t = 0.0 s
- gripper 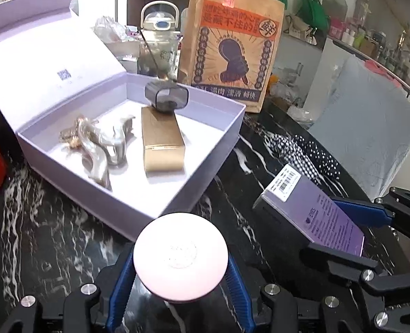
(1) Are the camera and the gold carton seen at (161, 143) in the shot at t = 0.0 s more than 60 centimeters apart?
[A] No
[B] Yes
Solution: A
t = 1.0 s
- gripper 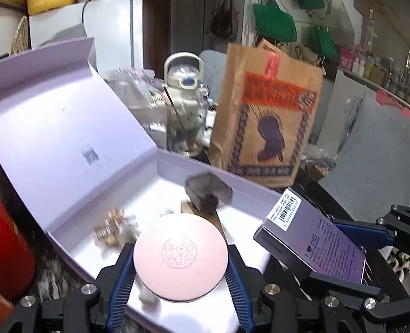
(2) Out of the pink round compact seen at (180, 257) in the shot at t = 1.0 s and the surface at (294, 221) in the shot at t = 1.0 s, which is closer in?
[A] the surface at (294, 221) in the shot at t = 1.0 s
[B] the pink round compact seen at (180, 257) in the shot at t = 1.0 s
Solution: B
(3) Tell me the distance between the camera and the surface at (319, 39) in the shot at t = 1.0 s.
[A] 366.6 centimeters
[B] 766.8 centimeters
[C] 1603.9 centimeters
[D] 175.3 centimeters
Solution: D
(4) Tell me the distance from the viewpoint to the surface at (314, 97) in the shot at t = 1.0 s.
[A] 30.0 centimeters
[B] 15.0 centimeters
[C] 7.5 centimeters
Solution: A
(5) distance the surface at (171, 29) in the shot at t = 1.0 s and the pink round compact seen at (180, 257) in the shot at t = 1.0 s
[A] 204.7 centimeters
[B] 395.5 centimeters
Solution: B
